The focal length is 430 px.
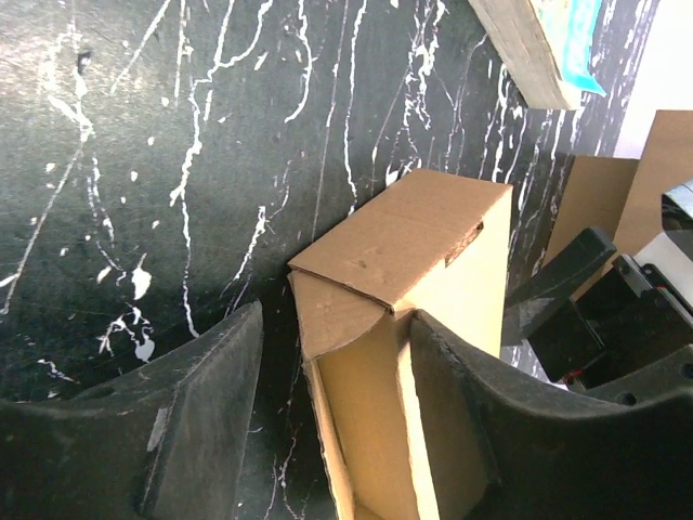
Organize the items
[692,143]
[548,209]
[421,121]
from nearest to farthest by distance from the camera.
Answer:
[421,121]
[692,143]
[548,209]

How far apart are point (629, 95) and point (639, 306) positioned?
461mm

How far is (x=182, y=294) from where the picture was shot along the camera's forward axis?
135 millimetres

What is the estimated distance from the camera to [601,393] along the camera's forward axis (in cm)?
23.2

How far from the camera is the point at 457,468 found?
0.284ft

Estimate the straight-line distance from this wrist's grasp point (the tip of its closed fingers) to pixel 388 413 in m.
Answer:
0.046

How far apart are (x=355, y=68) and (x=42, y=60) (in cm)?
10.7

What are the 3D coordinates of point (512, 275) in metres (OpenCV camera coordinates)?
(0.161, 0.012, 0.391)

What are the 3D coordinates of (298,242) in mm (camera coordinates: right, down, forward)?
(-16, -8, 168)

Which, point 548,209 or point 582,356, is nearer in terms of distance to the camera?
point 582,356

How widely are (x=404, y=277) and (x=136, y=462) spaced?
0.330ft

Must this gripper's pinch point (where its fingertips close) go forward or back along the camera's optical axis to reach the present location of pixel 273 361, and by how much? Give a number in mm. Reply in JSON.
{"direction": "forward", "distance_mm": 27}

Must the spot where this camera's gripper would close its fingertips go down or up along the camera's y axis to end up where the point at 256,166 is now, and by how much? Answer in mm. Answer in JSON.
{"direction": "up", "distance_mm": 51}

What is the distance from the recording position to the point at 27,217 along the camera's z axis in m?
0.098

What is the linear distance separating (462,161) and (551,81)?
0.080 meters

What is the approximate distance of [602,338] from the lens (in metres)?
0.268

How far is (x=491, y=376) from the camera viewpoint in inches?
3.31

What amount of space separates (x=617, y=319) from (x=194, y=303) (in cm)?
25.4

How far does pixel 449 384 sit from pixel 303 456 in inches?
5.72

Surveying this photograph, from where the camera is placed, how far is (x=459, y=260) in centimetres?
16.1

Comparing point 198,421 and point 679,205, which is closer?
point 198,421

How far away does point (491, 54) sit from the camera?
246mm

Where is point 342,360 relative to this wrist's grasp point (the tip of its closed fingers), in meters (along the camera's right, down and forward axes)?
(0.003, 0.019, 0.015)

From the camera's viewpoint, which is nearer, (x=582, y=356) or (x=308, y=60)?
(x=308, y=60)

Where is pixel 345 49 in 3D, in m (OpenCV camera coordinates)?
(0.003, -0.080, 0.159)

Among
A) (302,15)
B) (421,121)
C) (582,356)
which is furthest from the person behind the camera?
(582,356)

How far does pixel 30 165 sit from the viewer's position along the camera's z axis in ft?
0.314
